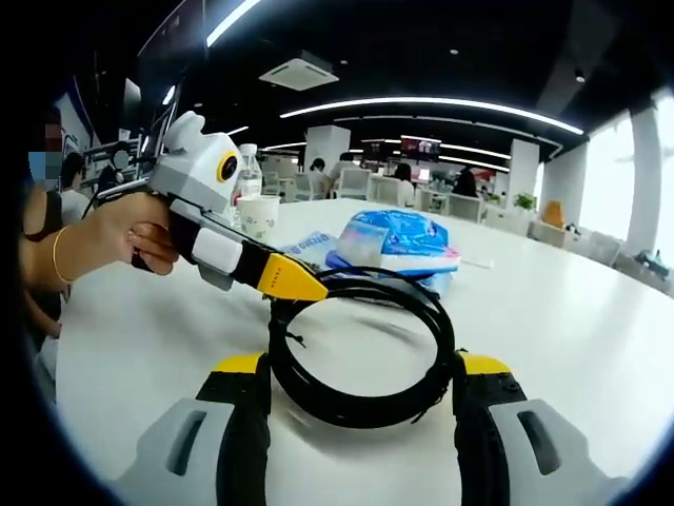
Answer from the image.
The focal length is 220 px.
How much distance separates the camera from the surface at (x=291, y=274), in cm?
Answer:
13.7
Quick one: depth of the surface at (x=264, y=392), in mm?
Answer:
78
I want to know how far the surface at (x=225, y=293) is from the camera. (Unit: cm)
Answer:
21.3
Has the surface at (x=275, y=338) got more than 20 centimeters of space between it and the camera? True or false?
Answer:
false
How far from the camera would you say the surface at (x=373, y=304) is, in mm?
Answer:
230
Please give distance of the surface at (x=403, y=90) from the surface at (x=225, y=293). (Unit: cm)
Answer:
459.0
